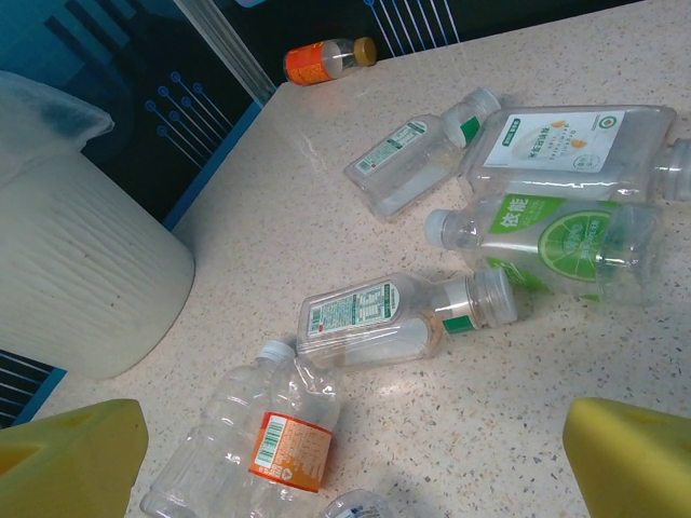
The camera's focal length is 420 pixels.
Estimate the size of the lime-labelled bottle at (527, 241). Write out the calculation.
True size ~ 15.9 cm
Edge pixels: (426, 228), (658, 258)
Size in the image = sqrt((658 - 426)**2 + (258 - 228)**2) = 234 px
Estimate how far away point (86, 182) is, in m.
0.460
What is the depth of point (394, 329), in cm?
29.4
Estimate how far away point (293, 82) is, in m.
0.727
